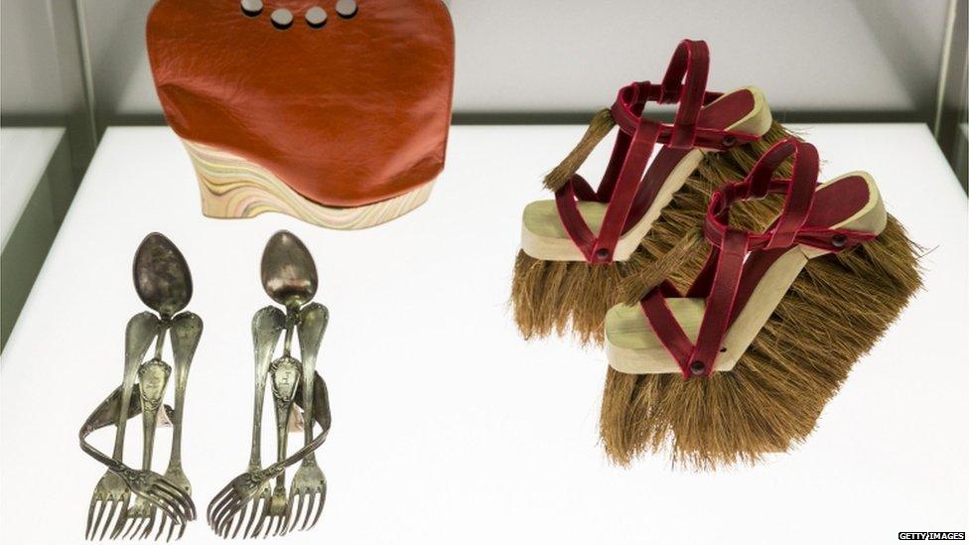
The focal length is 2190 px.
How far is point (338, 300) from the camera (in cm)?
169.1
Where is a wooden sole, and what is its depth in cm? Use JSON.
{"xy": [747, 325], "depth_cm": 153.0}
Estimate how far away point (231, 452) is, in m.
1.562
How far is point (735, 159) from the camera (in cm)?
168.3
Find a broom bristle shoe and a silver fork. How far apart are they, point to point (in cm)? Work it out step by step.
Broom bristle shoe: at (756, 321), depth ≈ 153.2 cm
Silver fork: at (308, 468), depth ≈ 149.4 cm
Gap in the image plane ≈ 32.5 cm
Depth gap = 153.2 - 149.4 = 3.8 cm
Straight-line distance = sqrt(gap in the image plane^2 + depth gap^2) = sqrt(32.5^2 + 3.8^2) = 32.7 cm
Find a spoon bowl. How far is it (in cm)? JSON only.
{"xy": [162, 275], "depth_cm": 161.7}
